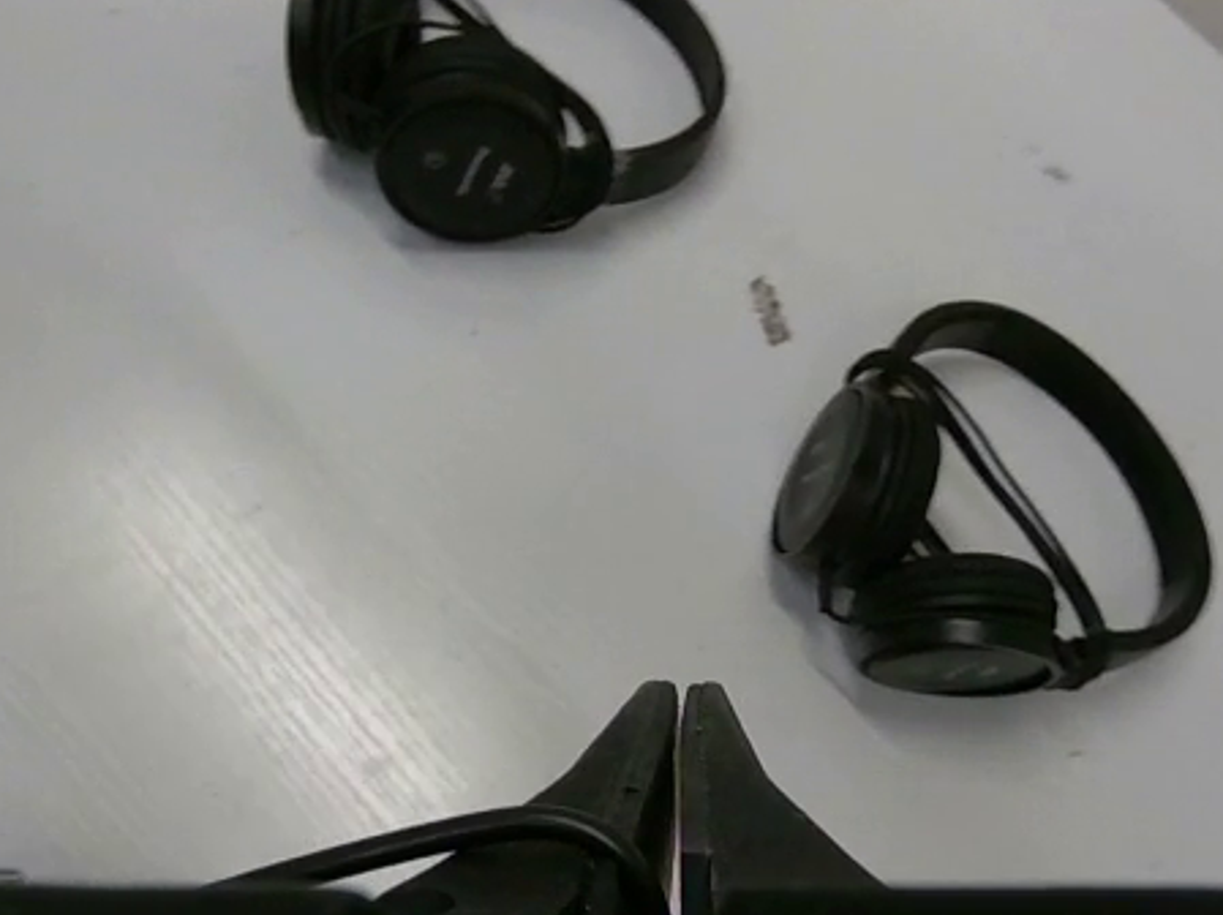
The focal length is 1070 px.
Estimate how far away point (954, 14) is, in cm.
50.8
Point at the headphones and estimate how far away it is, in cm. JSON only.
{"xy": [943, 622], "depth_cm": 32.7}
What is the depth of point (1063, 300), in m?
0.461
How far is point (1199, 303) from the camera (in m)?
0.477
